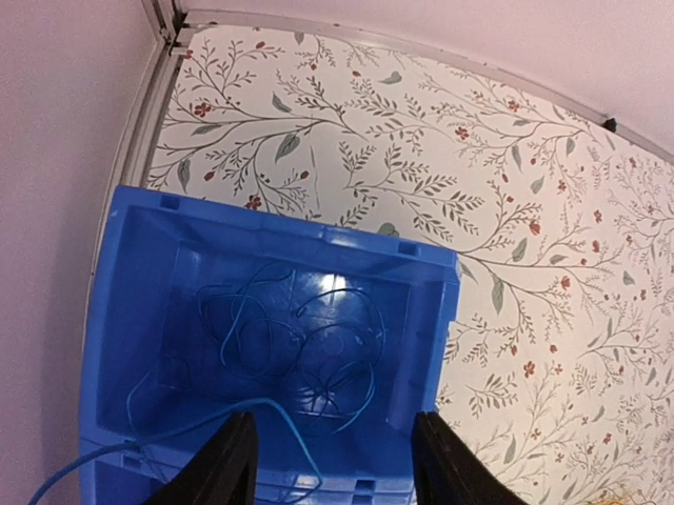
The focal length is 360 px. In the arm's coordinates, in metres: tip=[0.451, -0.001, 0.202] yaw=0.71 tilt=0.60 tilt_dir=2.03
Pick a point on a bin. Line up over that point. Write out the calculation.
Bin: pixel (284, 229)
Going straight down, the gripper lands at: (294, 343)
Error right in the picture ≈ -0.011 m
Error up in the picture ≈ 0.074 m
Picture right, in the arm's axes = (cos(yaw), sin(yaw)) = (cos(0.71), sin(0.71)) = (0.758, 0.652)
Picture up, in the arm's axes = (-sin(yaw), cos(yaw)) = (-0.652, 0.758)
Move = error right · picture right + error up · picture up = -0.011 · (0.758, 0.652) + 0.074 · (-0.652, 0.758) = (-0.057, 0.049) m
Goal = tip + move = (0.451, -0.001) + (-0.057, 0.049) = (0.394, 0.048) m
Length of the move = √((-0.057)² + 0.049²) = 0.075 m
Lined up already (within 0.02 m)? 0.075 ≥ 0.02, so no
